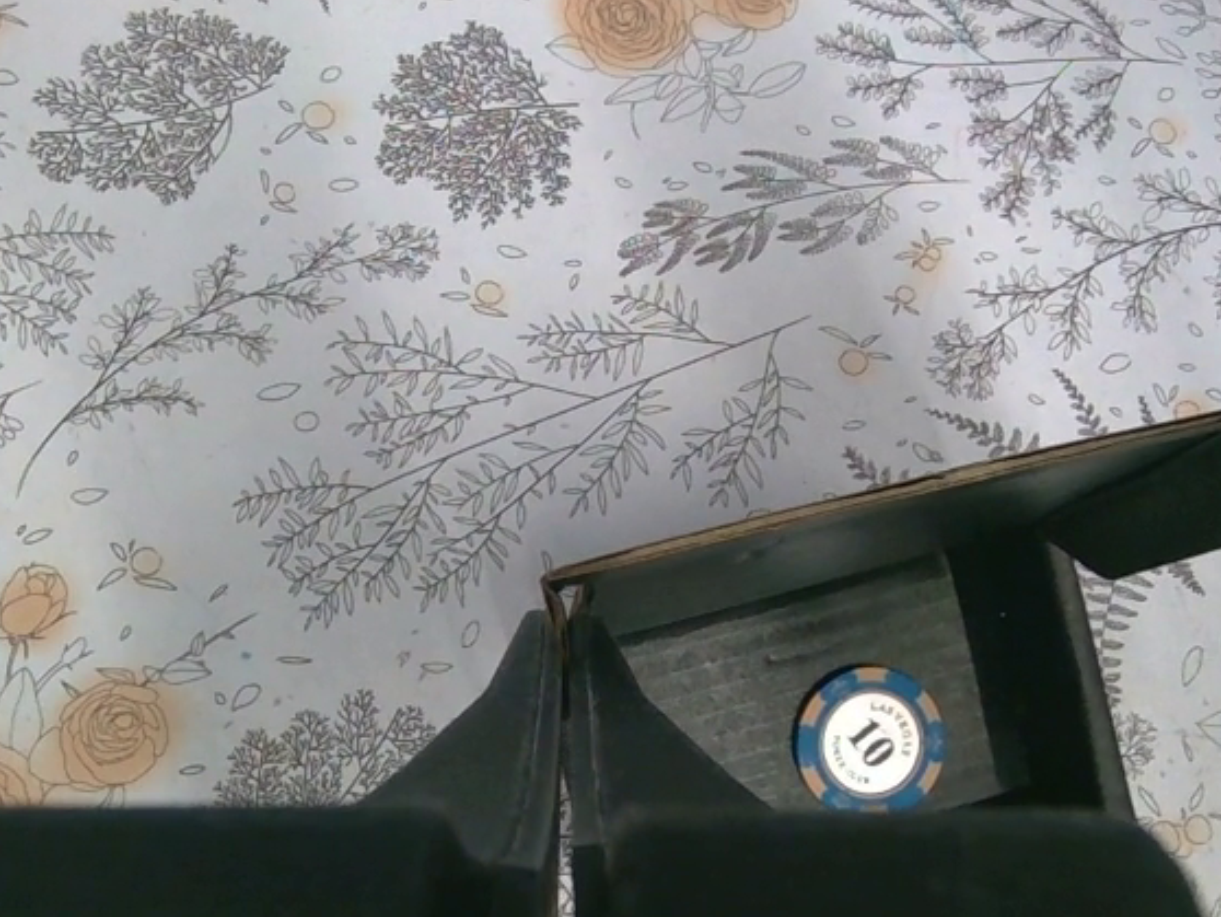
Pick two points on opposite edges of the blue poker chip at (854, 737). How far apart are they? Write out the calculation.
Actual size ≈ 4.1 cm
Edges: (791, 737), (944, 737)
Size in pixels = 944 - 791 = 153 px
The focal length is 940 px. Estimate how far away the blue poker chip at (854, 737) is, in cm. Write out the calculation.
Distance from the camera = focal length × actual size / size in pixels = 940 × 4.1 / 153 = 25.2 cm
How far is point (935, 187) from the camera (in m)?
0.29
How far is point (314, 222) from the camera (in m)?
0.26
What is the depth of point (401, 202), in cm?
26.8
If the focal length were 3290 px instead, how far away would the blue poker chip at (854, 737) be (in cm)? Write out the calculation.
Distance from the camera = focal length × actual size / size in pixels = 3290 × 4.1 / 153 = 88.2 cm
